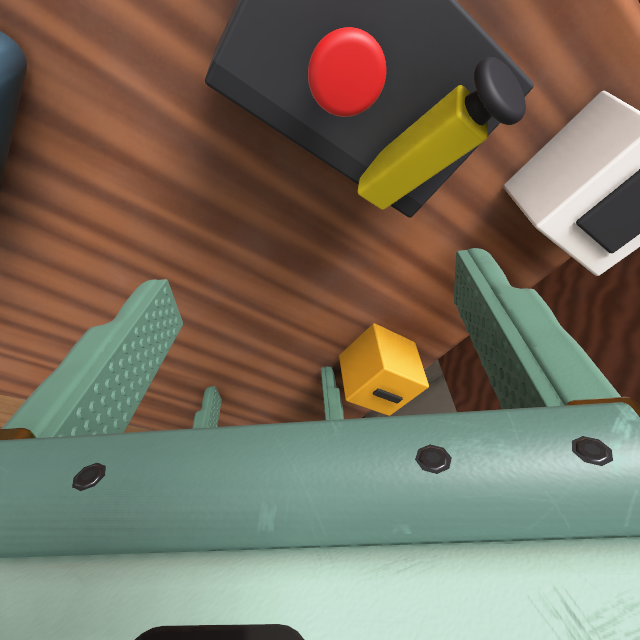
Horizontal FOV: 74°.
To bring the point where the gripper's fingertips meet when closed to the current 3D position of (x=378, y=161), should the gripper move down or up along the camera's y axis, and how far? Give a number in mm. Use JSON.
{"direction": "up", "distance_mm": 63}

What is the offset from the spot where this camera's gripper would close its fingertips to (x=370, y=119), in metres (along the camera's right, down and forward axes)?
(0.026, -0.079, 0.037)

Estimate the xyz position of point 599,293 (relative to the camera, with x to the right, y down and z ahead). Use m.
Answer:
(0.248, -0.024, 0.376)

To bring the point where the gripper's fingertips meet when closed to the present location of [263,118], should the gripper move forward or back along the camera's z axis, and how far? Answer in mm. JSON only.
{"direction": "forward", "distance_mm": 33}

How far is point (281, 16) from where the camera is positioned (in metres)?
0.160

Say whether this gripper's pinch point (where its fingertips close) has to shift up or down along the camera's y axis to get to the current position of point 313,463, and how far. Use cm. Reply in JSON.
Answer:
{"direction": "down", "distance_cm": 3.1}

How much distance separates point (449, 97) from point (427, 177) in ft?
0.107

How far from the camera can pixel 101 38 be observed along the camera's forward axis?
0.660 ft

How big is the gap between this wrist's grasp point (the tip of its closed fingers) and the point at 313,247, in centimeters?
15.0

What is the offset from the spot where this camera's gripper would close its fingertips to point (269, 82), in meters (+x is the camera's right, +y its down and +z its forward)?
(-0.018, -0.088, 0.023)

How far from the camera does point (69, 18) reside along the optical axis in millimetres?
195

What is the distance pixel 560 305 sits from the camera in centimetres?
40.2

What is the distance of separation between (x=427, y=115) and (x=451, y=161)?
2.1 centimetres

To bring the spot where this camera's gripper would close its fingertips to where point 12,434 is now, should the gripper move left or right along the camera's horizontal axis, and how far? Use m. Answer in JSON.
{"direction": "left", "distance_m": 0.060}

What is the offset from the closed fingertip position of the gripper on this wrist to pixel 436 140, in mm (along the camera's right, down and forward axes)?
(50, -61, 18)

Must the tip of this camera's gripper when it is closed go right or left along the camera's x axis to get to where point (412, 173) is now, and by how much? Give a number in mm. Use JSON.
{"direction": "right", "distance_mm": 44}

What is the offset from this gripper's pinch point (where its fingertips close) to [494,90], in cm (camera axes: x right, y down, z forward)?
(6.4, -6.9, -0.5)

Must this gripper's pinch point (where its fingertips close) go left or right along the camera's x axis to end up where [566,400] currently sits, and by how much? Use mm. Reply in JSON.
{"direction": "right", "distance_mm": 50}

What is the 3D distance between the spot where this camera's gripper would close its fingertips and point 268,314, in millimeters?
191

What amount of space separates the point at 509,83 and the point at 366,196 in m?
0.074
